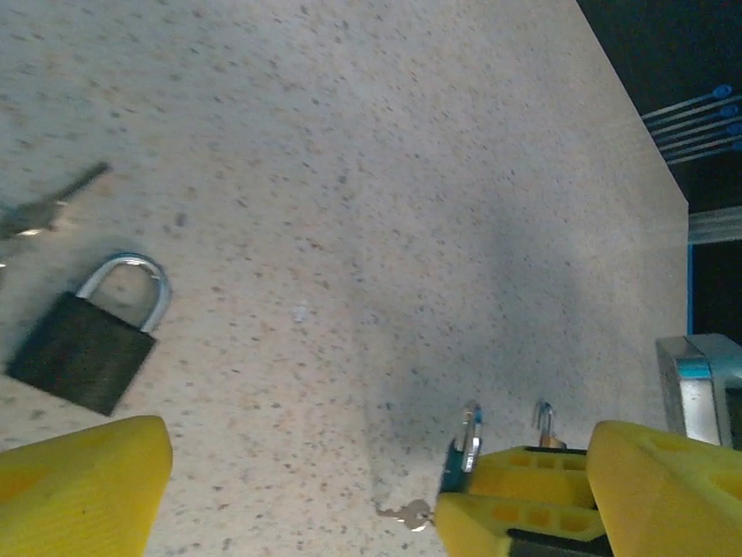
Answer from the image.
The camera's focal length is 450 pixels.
Prompt: If you spun the picture half a turn, which of the key at (31, 217) or the padlock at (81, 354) would sit lower in the frame?
Response: the key

Prompt: To push the padlock off the nearer of the photo's left and right edges, which side of it do I poke, right or left?
Response: right

Prompt: If this photo were rotated 180 degrees, which would then sit nearer the top edge, the key at (31, 217) or the padlock?
Response: the padlock

Prompt: If the wrist camera were remounted upside down, on which side of the padlock would the gripper show up in its photos, left or right?
Response: left

